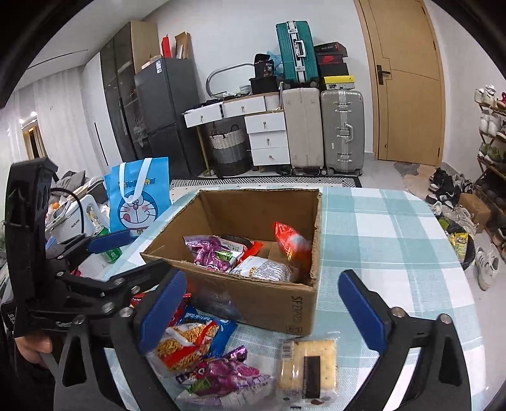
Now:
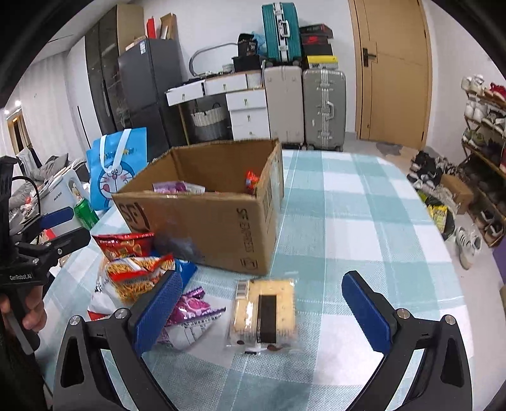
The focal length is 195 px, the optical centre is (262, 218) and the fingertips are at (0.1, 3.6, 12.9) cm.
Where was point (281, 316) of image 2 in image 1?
[325, 376]
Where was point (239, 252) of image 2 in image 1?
[286, 321]
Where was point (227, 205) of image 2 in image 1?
[281, 291]
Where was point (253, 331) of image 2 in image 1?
[299, 389]
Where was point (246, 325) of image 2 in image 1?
[292, 385]
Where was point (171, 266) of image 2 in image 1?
[215, 331]
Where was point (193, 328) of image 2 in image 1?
[245, 393]
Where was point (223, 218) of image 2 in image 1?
[274, 298]
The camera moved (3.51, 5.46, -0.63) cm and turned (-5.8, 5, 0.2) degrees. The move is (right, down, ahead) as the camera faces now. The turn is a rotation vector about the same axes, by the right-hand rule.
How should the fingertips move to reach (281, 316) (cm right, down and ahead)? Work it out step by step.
In image 1: (325, 376)
Lens distortion: too large to triangulate
Depth by eye ≈ 17.9 cm
Right of the camera ≈ 1.9 cm
Down from the camera ≈ 10.0 cm
From the fingertips = (right, down, depth) - fingertips = (1.9, 10.0, 17.9) - (0.1, 3.6, 12.9) = (1.8, 6.4, 5.0) cm
Would closing now pinch that exact spot? no
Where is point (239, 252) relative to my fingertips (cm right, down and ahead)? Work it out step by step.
In image 1: (286, 321)
Lens distortion: too large to triangulate
Depth by eye ≈ 21.5 cm
Right of the camera = (x - centre x) * depth / focal length = (239 - 262) * 21.5 / 195 = -2.5 cm
Down from the camera = (y - centre y) * depth / focal length = (252 - 218) * 21.5 / 195 = 3.7 cm
From the fingertips = (right, down, depth) - fingertips = (-2.5, 3.7, 21.5) - (0.1, 3.6, 12.9) = (-2.6, 0.1, 8.6) cm
Would closing now pinch that exact spot? no
